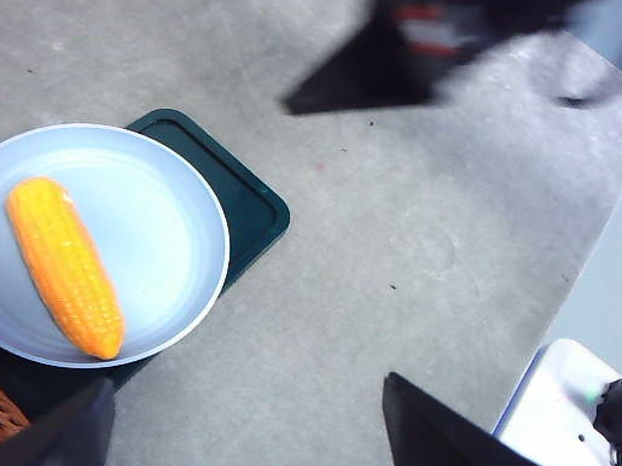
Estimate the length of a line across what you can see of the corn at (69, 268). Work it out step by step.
True size ≈ 4.5 cm
Opposite edges: (36, 283), (97, 256)
Size in pixels = √((97 - 36)² + (283 - 256)²) = 67 px
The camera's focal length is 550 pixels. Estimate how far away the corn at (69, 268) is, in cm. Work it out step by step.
Depth = focal length × true size / size in pixels = 550 × 4.5 / 67 = 36.9 cm
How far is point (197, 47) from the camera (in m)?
0.576
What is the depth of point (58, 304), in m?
0.369
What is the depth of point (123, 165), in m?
0.467
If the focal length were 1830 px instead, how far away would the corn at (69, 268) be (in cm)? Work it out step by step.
Depth = focal length × true size / size in pixels = 1830 × 4.5 / 67 = 122.9 cm
